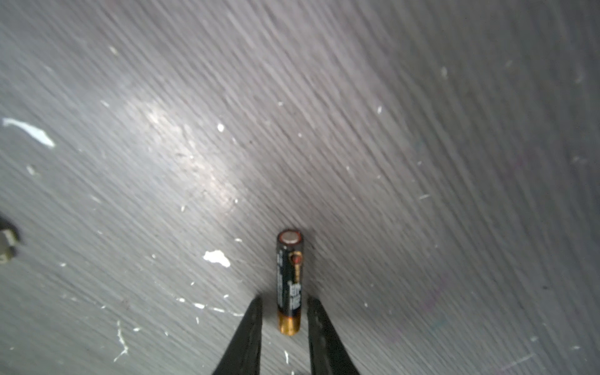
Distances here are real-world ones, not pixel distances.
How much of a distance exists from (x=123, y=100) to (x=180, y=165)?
25mm

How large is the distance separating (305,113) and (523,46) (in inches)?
2.43

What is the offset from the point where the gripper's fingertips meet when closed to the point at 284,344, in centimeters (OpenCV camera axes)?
(0.0, 2.2, 1.1)

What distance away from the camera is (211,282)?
0.092 metres

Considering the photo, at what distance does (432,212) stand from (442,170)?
1.5 cm

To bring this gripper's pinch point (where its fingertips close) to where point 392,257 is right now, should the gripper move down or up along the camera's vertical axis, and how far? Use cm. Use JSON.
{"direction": "up", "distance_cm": 2.5}

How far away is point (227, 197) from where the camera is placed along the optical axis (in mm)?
77

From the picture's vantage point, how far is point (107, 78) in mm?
64

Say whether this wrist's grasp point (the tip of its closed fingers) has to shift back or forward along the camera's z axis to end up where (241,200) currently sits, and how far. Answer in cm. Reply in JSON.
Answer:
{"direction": "back", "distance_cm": 1.7}

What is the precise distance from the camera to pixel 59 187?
0.078 meters

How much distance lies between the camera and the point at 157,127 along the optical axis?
6.9cm

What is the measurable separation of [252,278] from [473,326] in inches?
4.05

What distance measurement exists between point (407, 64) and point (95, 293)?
15.1 centimetres

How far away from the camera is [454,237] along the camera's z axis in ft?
0.262

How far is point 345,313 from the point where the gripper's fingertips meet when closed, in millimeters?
28

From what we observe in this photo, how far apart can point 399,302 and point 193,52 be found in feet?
0.387

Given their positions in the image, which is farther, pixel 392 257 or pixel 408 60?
pixel 392 257

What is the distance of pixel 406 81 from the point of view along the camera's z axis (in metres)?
0.062

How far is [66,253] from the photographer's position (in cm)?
9.0

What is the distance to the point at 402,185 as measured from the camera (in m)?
0.073

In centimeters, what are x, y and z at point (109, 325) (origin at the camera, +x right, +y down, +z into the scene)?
(-8.8, 6.4, 10.5)

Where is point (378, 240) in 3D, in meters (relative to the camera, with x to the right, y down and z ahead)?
(0.036, 0.019, 0.082)

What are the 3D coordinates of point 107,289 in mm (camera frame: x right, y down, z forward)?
(-82, 43, 96)

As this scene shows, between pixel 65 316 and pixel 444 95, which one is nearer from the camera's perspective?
pixel 444 95

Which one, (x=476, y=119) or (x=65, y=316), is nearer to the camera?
(x=476, y=119)
